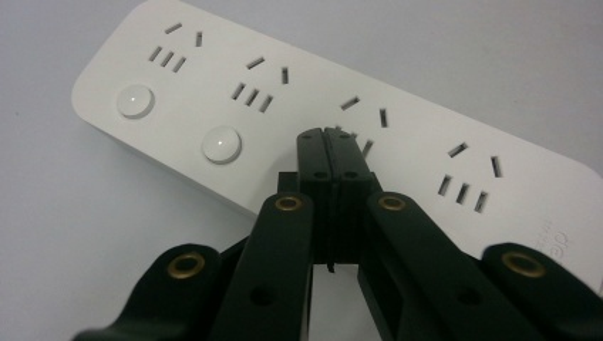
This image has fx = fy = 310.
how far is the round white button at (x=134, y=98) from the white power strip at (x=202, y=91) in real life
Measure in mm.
28 mm.

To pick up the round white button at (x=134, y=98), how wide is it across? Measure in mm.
16 mm.

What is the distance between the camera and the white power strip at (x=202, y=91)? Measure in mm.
125 mm.

